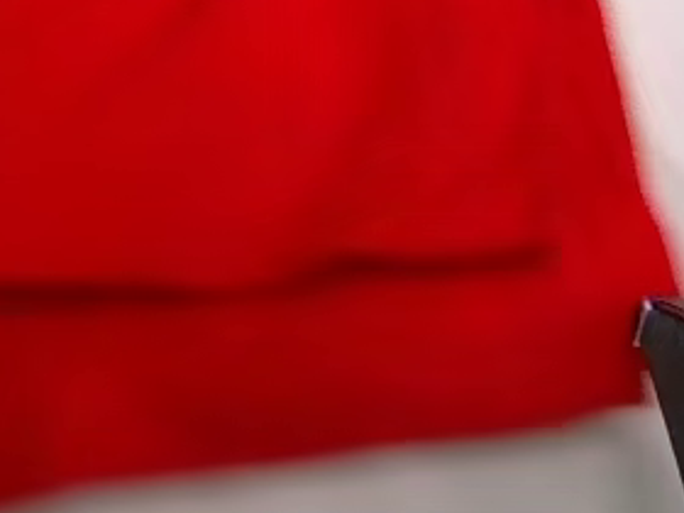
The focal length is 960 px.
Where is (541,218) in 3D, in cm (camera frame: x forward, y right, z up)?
(11.3, 2.3, 0.4)

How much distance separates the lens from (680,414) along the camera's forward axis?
9.6cm

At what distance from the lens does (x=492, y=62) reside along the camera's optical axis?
0.388ft

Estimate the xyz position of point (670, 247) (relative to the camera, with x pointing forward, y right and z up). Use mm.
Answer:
(117, 38, 1)

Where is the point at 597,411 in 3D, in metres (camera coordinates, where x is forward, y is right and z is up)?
(0.107, 0.027, -0.017)

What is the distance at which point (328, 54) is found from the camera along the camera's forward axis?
4.71 inches

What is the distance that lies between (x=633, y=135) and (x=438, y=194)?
2.9 cm

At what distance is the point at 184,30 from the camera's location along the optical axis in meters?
0.125

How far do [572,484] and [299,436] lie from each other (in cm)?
3.0

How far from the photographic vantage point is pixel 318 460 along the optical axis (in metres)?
0.111

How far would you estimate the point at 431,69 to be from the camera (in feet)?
0.387

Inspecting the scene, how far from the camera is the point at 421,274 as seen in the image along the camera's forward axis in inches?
4.43

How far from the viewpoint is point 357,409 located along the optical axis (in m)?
0.110

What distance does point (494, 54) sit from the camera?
11.9 cm

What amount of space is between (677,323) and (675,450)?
0.012 m
